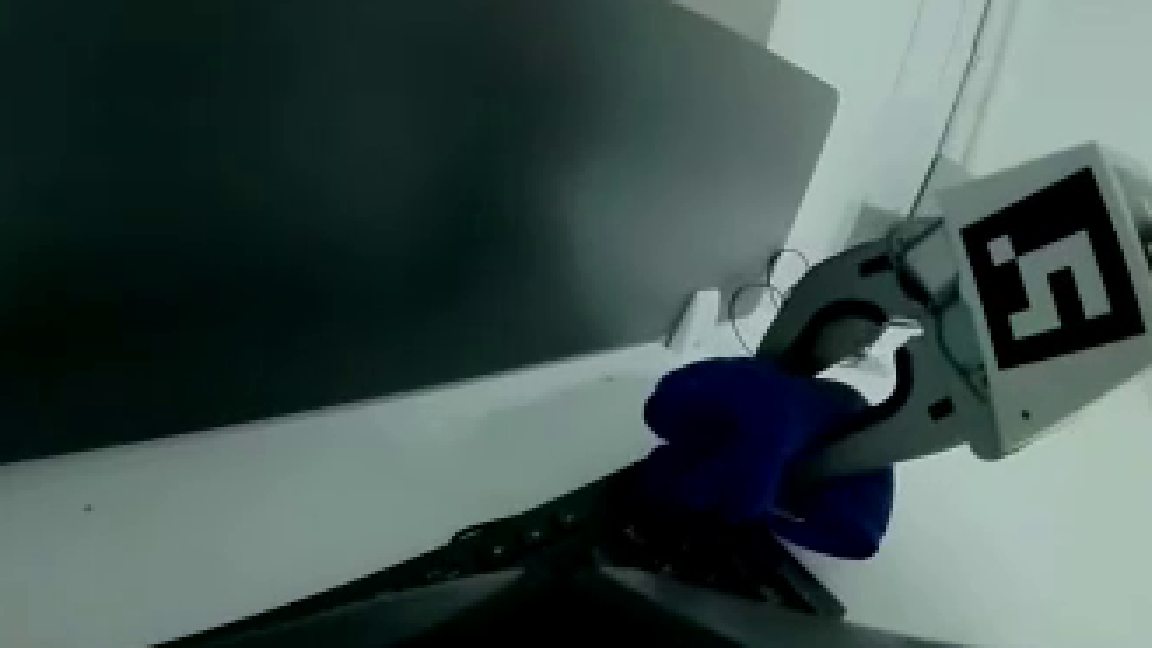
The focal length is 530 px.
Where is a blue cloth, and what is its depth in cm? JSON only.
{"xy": [737, 425], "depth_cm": 22.5}
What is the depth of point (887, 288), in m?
0.215
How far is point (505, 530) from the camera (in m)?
0.217
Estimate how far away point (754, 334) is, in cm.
53.2
